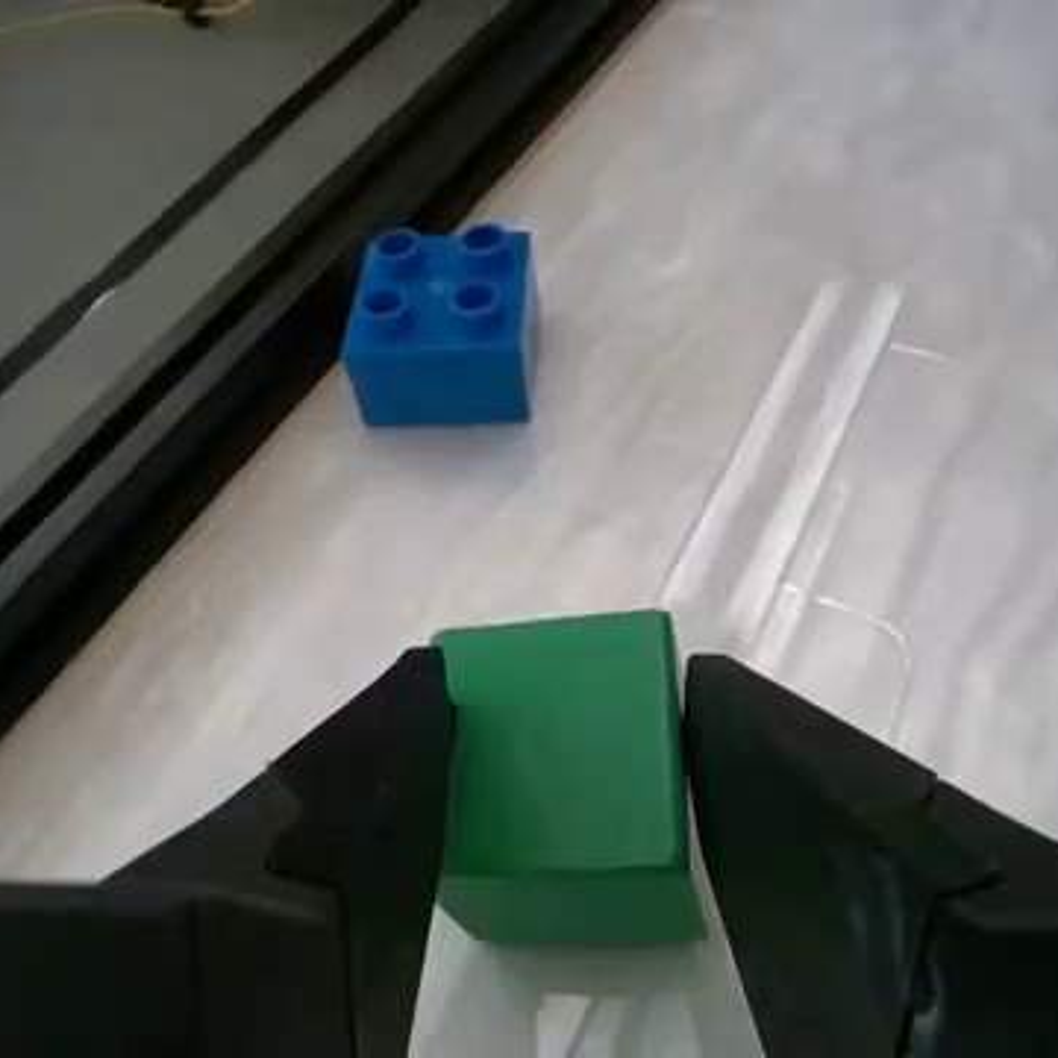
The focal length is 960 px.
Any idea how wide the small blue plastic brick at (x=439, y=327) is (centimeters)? 3.3
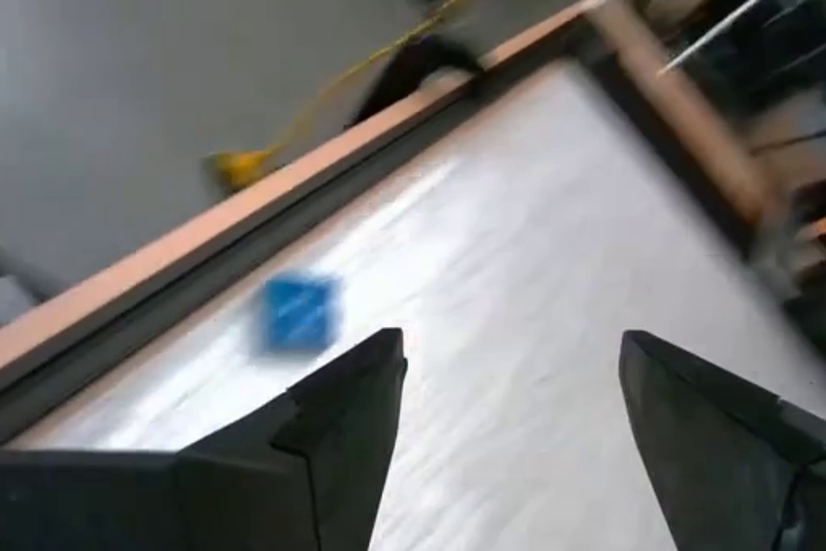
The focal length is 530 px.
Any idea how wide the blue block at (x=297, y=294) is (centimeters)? 3.3
